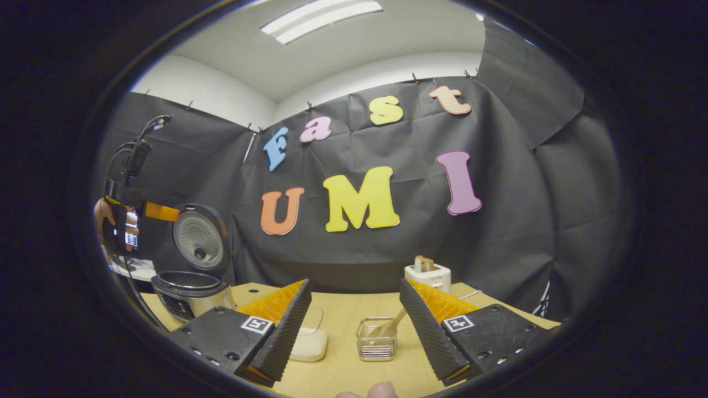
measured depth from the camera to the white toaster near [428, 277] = 18.7 in
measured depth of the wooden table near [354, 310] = 23.6 in
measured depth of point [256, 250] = 41.3 in
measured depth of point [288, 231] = 39.2 in
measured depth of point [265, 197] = 44.9 in
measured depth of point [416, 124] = 32.4 in
